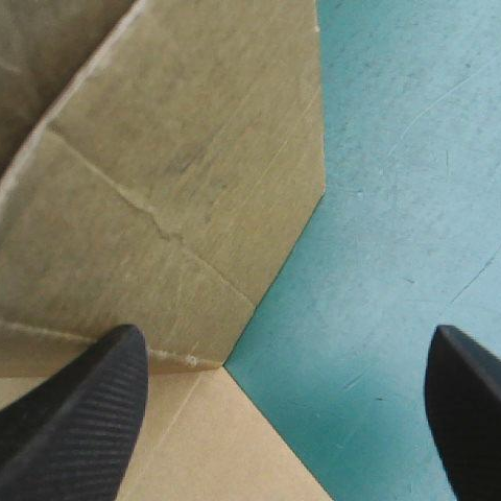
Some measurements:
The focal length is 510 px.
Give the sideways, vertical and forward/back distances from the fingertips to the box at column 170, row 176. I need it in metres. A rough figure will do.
0.03 m left, then 0.04 m up, then 0.01 m forward
